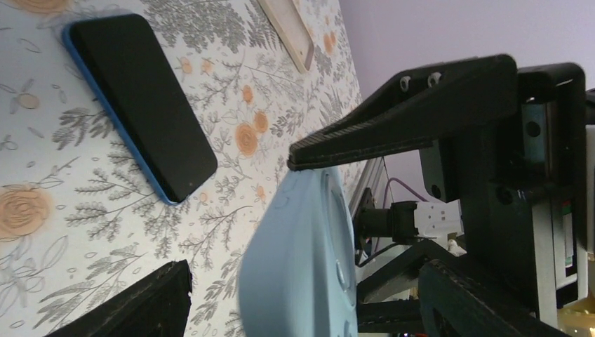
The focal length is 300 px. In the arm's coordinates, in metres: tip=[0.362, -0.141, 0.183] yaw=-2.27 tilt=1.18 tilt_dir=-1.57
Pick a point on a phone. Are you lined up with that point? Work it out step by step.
Phone: pixel (112, 43)
Spot straight below the gripper: (46, 256)
Offset right in the image ≈ 0.017 m
Offset up in the image ≈ 0.148 m
Image right, in the arm's axes = (cos(yaw), sin(yaw)) = (cos(-2.27), sin(-2.27)) = (-0.644, -0.765)
Image up, in the arm's axes = (-sin(yaw), cos(yaw)) = (0.765, -0.644)
Move = offset right × image right + offset up × image up = 0.017 × (-0.644, -0.765) + 0.148 × (0.765, -0.644) = (0.102, -0.108) m
New position = tip + move = (0.362, -0.141) + (0.102, -0.108) = (0.464, -0.249) m
Distance to move = √(0.102² + (-0.108)²) = 0.149 m
Lined up (within 0.02 m)? 0.149 ≥ 0.02, so no
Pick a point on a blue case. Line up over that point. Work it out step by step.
Blue case: pixel (73, 52)
Spot straight below the gripper: (46, 256)
Offset right in the image ≈ -0.005 m (as if seen from straight overhead; perspective puts the point's pixel right of the landing spot)
Offset up in the image ≈ 0.130 m
Image right, in the arm's axes = (cos(yaw), sin(yaw)) = (cos(-2.27), sin(-2.27)) = (-0.644, -0.765)
Image up, in the arm's axes = (-sin(yaw), cos(yaw)) = (0.765, -0.644)
Move = offset right × image right + offset up × image up = -0.005 × (-0.644, -0.765) + 0.130 × (0.765, -0.644) = (0.103, -0.080) m
New position = tip + move = (0.362, -0.141) + (0.103, -0.080) = (0.465, -0.221) m
Distance to move = √(0.103² + (-0.080)²) = 0.130 m
Lined up to begin with (within 0.02 m)? 0.130 ≥ 0.02, so no
